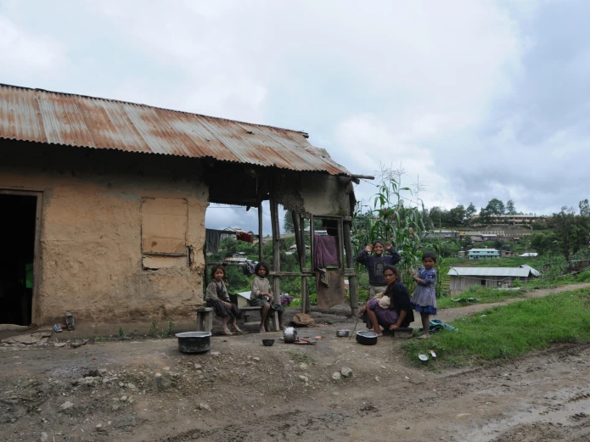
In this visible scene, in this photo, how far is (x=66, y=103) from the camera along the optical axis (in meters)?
8.61

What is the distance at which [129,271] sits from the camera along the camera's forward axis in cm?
735

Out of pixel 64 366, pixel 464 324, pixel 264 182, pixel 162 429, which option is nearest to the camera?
pixel 162 429

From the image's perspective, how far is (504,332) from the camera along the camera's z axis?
7.83 m

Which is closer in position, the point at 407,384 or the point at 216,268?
the point at 407,384

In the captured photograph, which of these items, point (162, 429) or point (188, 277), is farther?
point (188, 277)

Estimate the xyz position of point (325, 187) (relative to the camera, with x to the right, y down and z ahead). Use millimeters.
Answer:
(621, -692, 9567)

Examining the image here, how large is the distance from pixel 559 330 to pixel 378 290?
3185 mm

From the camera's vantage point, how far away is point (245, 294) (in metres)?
13.7

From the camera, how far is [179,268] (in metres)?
7.75

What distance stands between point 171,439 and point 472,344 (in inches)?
188

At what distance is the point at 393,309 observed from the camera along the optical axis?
24.6ft

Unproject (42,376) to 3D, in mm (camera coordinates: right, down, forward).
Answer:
(-2652, 1634, 4884)

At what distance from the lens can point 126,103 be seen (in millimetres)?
9690

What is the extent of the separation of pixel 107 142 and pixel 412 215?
7638mm

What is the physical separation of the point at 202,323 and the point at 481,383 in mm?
4059

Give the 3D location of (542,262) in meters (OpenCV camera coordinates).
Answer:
(16.45, 2.77, 31.52)

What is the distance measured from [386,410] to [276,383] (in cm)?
130

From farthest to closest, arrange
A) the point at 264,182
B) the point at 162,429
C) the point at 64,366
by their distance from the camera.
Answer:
the point at 264,182 → the point at 64,366 → the point at 162,429

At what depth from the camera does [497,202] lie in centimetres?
7274

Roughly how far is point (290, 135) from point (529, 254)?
37.6m

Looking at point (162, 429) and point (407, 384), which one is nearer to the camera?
point (162, 429)

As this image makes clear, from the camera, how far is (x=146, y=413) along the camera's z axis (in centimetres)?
462
